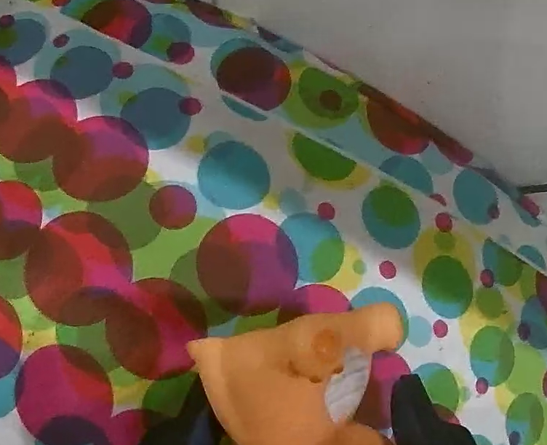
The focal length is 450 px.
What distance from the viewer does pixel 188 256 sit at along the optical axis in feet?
0.447

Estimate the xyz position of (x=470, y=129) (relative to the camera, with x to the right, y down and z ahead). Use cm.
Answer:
(8.2, -4.1, 17.4)

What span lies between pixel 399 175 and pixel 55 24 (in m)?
0.150

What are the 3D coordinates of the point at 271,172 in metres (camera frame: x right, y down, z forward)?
(-0.001, -0.017, 0.154)

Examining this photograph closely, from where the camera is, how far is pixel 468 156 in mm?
182

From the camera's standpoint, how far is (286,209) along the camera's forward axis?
5.94 inches

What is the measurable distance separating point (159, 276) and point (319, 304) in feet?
0.170

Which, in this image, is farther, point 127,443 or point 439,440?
point 127,443

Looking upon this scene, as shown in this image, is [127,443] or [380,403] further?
[380,403]

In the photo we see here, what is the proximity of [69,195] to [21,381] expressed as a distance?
0.058 m

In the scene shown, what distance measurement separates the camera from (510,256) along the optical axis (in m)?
0.175

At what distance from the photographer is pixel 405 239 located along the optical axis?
0.161 m

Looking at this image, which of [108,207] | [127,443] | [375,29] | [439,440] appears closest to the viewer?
[439,440]

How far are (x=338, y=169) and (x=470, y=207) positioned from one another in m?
0.060

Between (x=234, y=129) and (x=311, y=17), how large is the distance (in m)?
0.055

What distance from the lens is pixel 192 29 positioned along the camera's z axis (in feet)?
0.545

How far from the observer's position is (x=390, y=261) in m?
0.156

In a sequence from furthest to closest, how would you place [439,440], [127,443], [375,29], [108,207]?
[375,29], [108,207], [127,443], [439,440]

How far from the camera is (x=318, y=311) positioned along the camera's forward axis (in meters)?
0.142

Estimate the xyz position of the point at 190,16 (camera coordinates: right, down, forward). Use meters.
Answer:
(-0.035, -0.085, 0.168)

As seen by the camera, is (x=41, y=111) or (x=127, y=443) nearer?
(x=127, y=443)

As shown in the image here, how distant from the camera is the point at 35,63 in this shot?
0.143m

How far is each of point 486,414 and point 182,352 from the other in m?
0.116
